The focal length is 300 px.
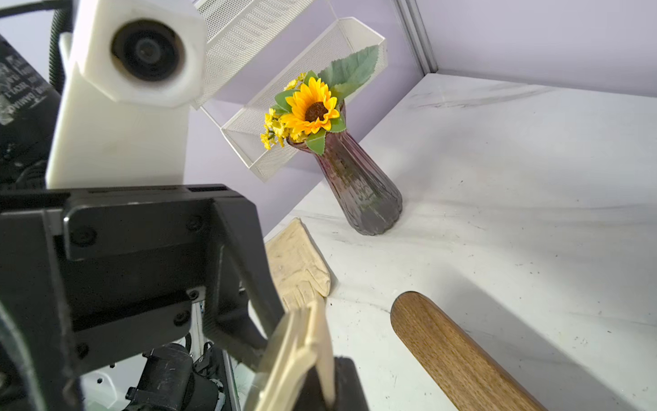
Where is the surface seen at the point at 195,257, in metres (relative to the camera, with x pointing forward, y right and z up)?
(0.148, -0.065, -0.024)

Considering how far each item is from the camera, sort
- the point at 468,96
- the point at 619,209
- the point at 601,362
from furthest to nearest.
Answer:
the point at 468,96 > the point at 619,209 > the point at 601,362

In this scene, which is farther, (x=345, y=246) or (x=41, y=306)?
(x=345, y=246)

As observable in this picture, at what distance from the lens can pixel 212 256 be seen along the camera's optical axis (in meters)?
0.141

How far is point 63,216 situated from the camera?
0.343 ft

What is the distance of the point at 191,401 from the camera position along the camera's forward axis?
1.453ft

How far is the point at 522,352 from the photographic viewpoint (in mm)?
320

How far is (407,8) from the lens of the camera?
2.222 feet

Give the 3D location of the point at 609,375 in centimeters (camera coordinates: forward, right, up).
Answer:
(27.5, 25.5, -14.3)

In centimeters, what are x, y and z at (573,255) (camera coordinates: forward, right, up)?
(34.6, 28.0, -5.3)

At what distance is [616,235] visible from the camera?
335mm

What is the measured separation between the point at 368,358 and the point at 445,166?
325 millimetres

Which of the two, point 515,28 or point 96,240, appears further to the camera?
point 515,28

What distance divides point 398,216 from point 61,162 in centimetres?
46.4

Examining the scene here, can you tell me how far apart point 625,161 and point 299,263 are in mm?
493

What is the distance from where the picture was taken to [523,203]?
0.415 meters

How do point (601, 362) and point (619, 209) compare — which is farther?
point (619, 209)

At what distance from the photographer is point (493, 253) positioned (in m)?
0.397

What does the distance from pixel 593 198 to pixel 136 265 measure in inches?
18.65

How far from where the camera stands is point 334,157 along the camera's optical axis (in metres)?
0.432

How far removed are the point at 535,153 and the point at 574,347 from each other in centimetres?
26.2

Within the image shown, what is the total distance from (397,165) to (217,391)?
48.7 cm

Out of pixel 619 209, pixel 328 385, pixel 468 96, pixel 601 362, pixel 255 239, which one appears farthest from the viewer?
pixel 468 96
